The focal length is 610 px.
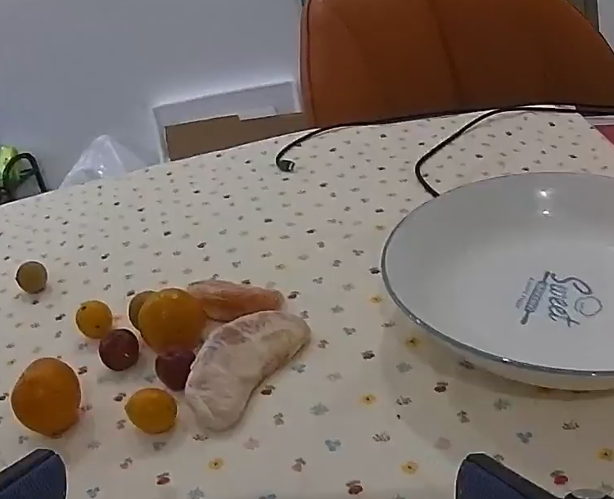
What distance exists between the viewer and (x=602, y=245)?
1.181 feet

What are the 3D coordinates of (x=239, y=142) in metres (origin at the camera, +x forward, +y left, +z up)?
(1.833, 0.201, 0.326)

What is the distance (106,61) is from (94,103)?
0.482ft

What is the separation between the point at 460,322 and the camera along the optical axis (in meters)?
0.323

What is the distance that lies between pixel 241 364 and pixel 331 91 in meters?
0.463

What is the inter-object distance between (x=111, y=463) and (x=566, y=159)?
441mm

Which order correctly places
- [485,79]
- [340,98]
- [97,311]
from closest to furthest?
[97,311] < [340,98] < [485,79]

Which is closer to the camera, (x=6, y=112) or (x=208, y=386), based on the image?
(x=208, y=386)

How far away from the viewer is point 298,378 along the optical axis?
12.36 inches

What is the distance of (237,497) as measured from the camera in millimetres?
250

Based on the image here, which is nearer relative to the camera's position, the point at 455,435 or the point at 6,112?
the point at 455,435

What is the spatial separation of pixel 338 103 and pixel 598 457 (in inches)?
21.34

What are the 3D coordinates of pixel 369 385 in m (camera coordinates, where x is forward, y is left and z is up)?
(0.302, -0.032, -0.068)

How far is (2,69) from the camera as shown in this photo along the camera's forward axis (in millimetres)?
1819

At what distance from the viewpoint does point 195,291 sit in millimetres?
376

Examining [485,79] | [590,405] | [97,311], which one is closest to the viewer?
[590,405]

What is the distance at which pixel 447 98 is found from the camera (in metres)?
0.799

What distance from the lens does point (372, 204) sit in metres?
0.485

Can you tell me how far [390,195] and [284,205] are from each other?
0.089 metres

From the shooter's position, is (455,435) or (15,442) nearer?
(455,435)

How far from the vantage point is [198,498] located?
0.825ft

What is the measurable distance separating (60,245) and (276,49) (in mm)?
1371

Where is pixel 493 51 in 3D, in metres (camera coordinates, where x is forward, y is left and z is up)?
(0.792, -0.260, 0.277)
